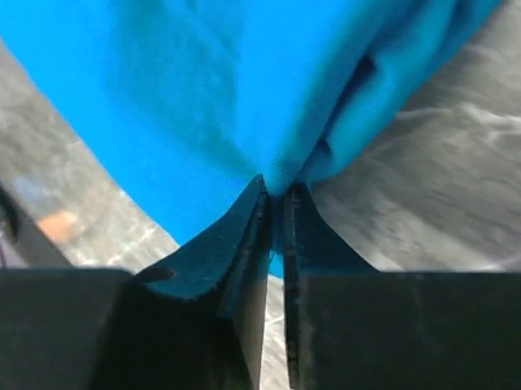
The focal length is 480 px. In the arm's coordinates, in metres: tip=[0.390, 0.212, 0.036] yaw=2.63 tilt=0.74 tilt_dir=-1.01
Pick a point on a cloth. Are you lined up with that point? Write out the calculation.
Cloth: at (229, 7)
Going straight down, the gripper lands at: (318, 156)
Offset right in the image: about -0.020 m
Offset up in the image: about 0.052 m
Image right, in the arm's axes = (cos(yaw), sin(yaw)) = (cos(2.63), sin(2.63)) = (-0.872, 0.490)
Image up, in the arm's axes = (-sin(yaw), cos(yaw)) = (-0.490, -0.872)
Move = offset right * image right + offset up * image up = -0.020 * (-0.872, 0.490) + 0.052 * (-0.490, -0.872) = (-0.008, -0.055) m
New position = tip + move = (0.390, 0.212) + (-0.008, -0.055) = (0.382, 0.157) m
Length of the move = sqrt((-0.008)^2 + (-0.055)^2) = 0.056 m
Lined up (within 0.02 m)? 0.056 >= 0.02, so no
